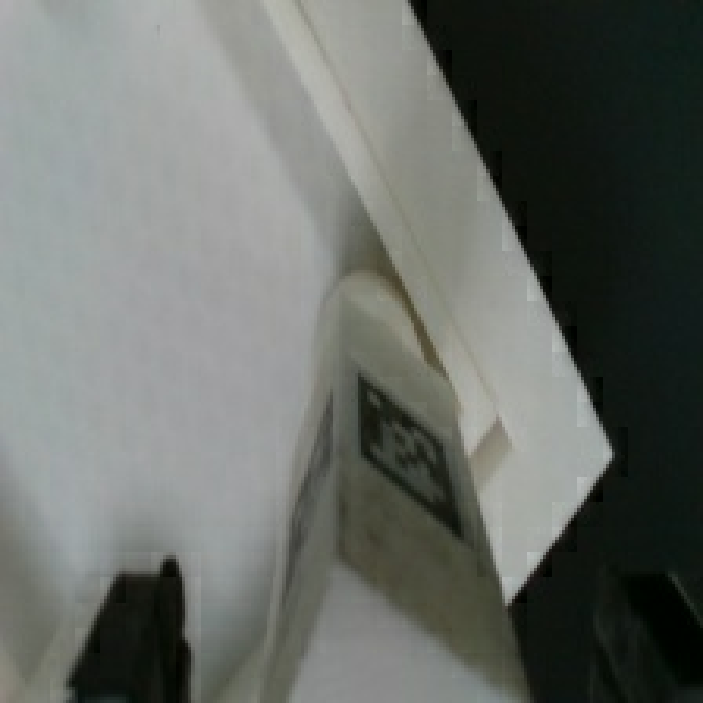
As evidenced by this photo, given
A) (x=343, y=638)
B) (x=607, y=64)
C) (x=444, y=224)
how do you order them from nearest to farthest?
(x=343, y=638), (x=444, y=224), (x=607, y=64)

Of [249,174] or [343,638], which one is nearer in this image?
[343,638]

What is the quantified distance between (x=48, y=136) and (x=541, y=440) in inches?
6.12

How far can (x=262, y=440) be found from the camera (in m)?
0.16

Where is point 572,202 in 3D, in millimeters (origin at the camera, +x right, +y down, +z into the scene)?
(67, -25, 155)

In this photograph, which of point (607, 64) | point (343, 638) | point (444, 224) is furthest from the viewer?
point (607, 64)

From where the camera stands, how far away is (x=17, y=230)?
15.7cm

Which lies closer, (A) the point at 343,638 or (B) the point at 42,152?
(A) the point at 343,638

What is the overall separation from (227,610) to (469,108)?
0.405ft

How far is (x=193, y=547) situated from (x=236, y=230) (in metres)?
0.06

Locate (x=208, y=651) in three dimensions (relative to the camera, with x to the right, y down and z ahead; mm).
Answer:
(-52, 60, 174)

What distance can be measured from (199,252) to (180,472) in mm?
42

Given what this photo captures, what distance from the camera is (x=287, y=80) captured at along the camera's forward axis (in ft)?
0.49

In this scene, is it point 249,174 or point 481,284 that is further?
point 249,174

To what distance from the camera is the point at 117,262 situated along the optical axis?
0.517ft

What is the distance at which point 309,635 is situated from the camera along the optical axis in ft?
0.22

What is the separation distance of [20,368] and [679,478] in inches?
8.61

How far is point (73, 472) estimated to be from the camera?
16.6 cm

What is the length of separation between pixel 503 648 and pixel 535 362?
7.1 centimetres

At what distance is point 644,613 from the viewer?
76 millimetres

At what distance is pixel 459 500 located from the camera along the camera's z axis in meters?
0.09

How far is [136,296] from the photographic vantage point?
0.521ft

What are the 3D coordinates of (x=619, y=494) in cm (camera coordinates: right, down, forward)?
(8.8, 2.8, 16.7)
